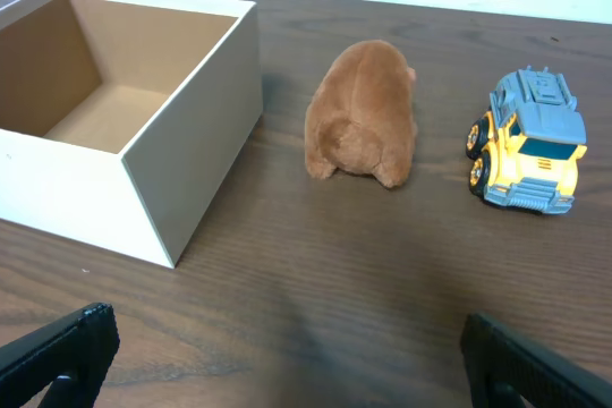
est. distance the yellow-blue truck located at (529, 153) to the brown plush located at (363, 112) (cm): 11.5
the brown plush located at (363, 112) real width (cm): 7.5
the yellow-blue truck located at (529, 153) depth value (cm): 24.5
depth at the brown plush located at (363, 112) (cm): 24.8
